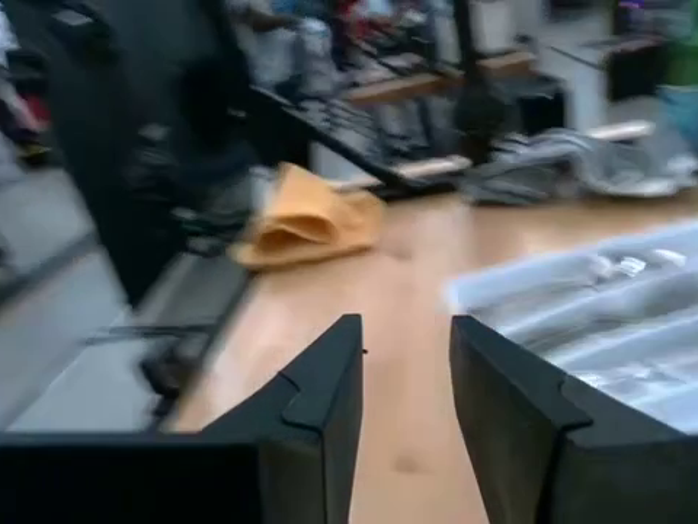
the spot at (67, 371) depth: 92 in.
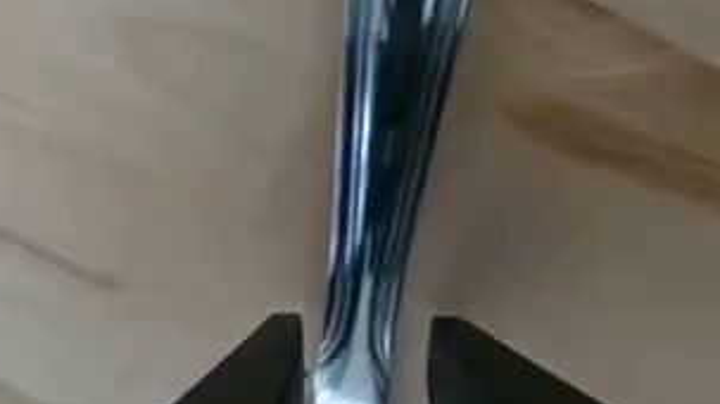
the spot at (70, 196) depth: 5 in.
